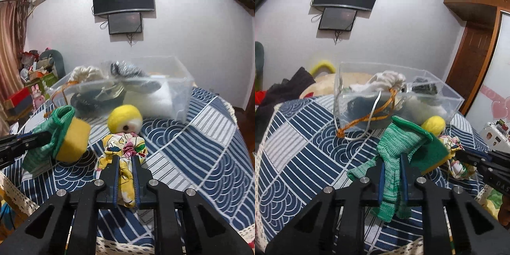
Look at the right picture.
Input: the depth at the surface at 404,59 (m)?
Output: 1.536 meters
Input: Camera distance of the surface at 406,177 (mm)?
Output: 82 millimeters
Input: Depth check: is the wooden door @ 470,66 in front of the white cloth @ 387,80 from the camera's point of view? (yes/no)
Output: No
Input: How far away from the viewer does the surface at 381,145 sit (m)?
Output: 0.121 meters
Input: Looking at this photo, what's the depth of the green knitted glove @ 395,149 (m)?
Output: 0.120 meters
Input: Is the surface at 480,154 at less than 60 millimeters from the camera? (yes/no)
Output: No
